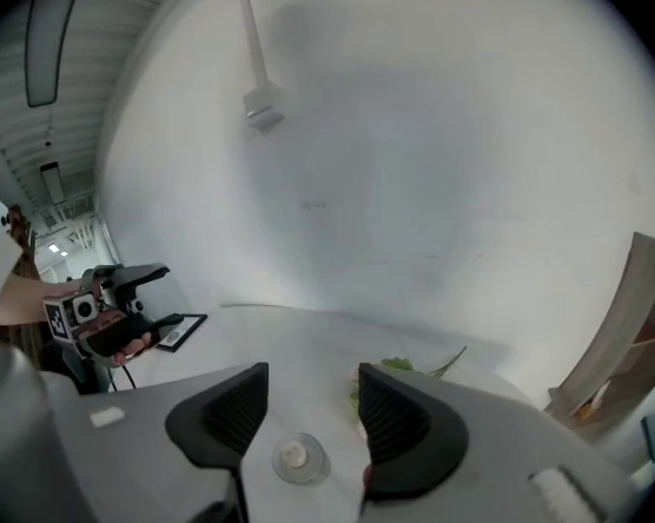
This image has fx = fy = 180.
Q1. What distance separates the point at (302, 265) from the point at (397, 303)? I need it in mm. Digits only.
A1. 280

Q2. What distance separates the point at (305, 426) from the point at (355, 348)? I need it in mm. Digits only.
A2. 205

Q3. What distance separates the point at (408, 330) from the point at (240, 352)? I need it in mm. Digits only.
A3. 468

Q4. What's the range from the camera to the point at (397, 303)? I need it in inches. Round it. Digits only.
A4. 17

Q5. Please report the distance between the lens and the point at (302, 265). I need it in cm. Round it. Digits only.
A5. 51

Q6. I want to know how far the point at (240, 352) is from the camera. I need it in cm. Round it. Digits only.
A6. 41

